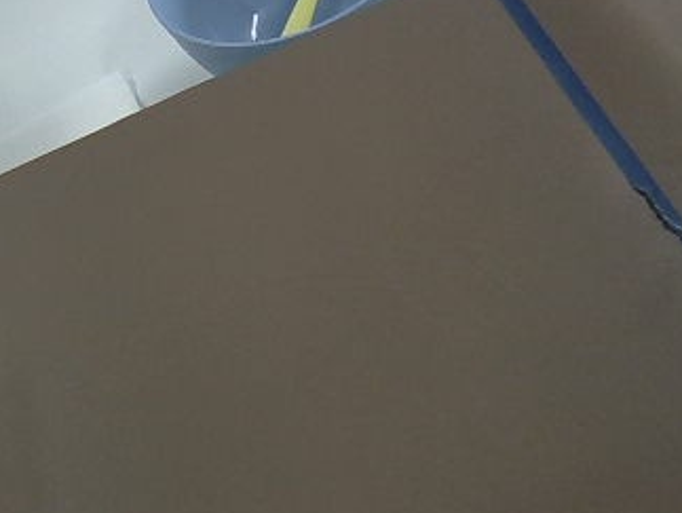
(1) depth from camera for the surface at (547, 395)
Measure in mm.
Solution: I'd estimate 420 millimetres.
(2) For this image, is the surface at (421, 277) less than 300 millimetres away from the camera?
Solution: no
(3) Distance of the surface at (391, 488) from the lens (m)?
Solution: Its depth is about 0.412 metres.
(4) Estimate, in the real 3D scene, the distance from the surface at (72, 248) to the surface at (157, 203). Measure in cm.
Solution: Estimated: 5.4 centimetres.
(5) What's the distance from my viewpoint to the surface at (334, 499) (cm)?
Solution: Close to 41.6 centimetres.
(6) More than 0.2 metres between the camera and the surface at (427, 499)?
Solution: yes
